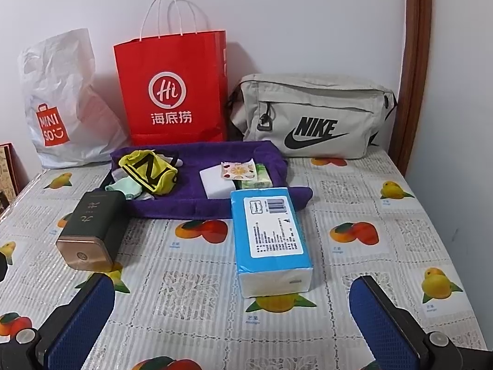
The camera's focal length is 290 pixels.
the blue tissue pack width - 8.7 centimeters.
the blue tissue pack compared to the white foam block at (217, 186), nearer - The blue tissue pack.
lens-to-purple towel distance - 45.3 centimeters.
